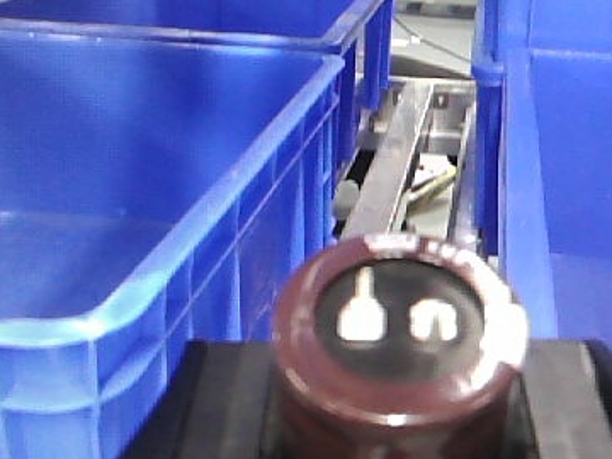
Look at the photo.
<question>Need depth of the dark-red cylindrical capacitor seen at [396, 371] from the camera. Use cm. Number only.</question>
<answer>9.4</answer>
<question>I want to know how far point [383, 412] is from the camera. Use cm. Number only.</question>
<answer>9.0</answer>
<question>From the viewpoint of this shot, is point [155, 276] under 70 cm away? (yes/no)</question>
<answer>yes</answer>
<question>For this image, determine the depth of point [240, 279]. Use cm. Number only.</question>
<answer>43.5</answer>
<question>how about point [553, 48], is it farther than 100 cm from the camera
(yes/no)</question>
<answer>no</answer>
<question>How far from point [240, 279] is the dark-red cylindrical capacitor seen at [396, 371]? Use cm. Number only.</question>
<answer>34.3</answer>
